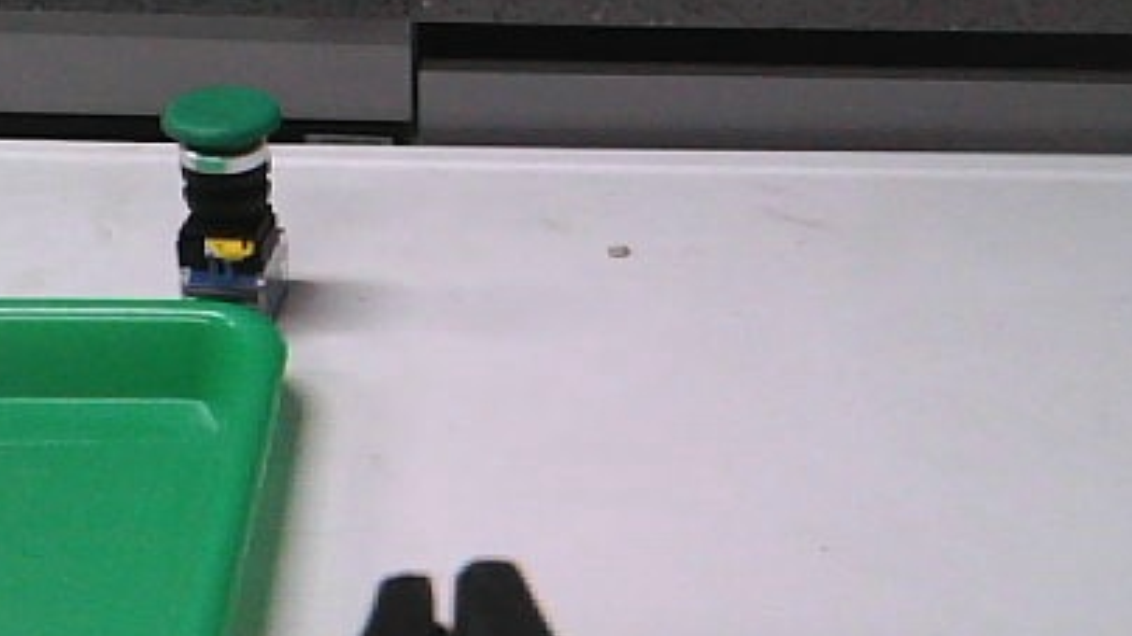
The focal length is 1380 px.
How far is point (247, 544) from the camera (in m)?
0.352
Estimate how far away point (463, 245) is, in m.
0.523
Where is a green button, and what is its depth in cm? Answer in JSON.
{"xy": [208, 119], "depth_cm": 43.9}
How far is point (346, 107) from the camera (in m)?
0.604
